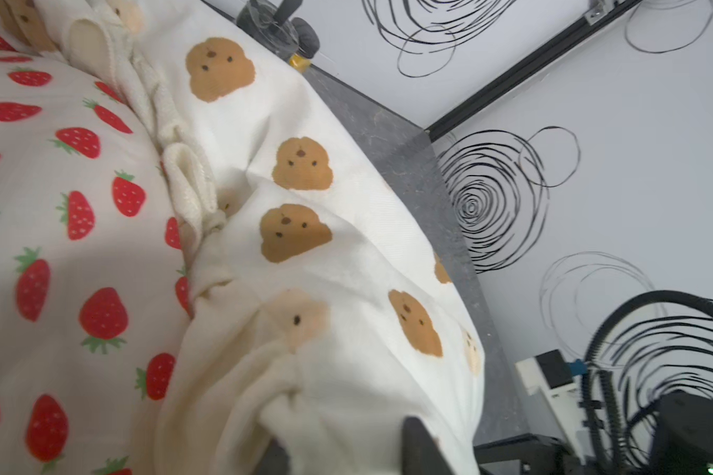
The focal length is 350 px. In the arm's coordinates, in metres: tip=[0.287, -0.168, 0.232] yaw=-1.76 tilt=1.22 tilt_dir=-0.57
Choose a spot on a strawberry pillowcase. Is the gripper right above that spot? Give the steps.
Strawberry pillowcase: at (17, 281)
Where the gripper would land: (349, 426)
Offset right in the picture ~ -0.078 m
Offset up in the picture ~ 0.037 m
Picture right, in the arm's axes = (cos(yaw), sin(yaw)) = (cos(-1.76), sin(-1.76)) = (-0.188, -0.982)
Picture up, in the arm's axes = (-sin(yaw), cos(yaw)) = (0.982, -0.188)
Move = offset right * picture right + offset up * picture up = -0.078 * (-0.188, -0.982) + 0.037 * (0.982, -0.188) = (0.051, 0.070) m
Goal = tip + move = (0.287, -0.168) + (0.051, 0.070) = (0.338, -0.098) m
Distance to move = sqrt(0.051**2 + 0.070**2) = 0.087 m
Lined up (within 0.02 m)? 0.087 >= 0.02, so no
